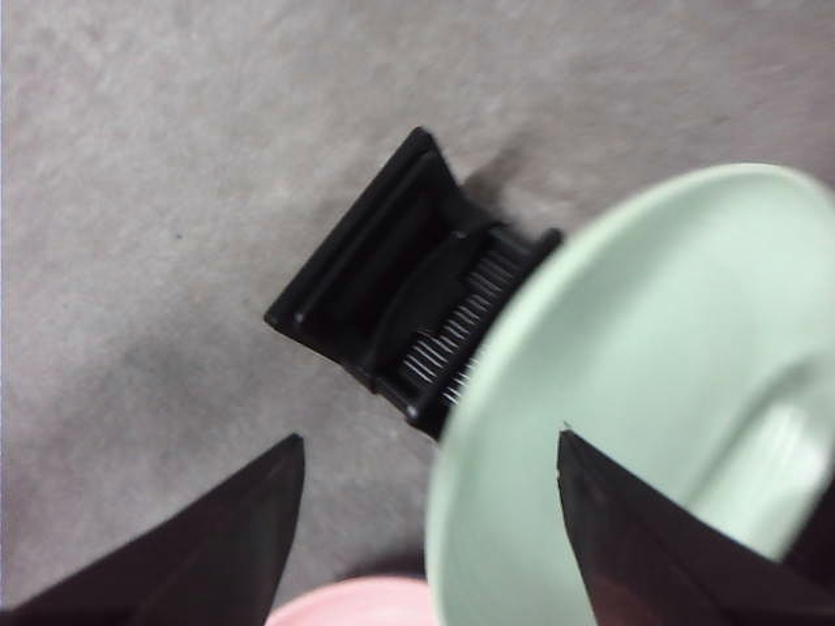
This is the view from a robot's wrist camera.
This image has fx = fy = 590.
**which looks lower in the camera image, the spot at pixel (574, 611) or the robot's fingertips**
The spot at pixel (574, 611).

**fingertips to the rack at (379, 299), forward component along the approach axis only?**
179 millimetres.

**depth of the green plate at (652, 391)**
219 millimetres.

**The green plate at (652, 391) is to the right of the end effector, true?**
Yes.

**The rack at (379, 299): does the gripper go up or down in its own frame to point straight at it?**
Down.

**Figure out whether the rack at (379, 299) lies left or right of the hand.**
Left.

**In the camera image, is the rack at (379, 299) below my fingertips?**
No.

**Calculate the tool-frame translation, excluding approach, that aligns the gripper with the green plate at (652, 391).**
83 millimetres to the right, then 35 millimetres down.

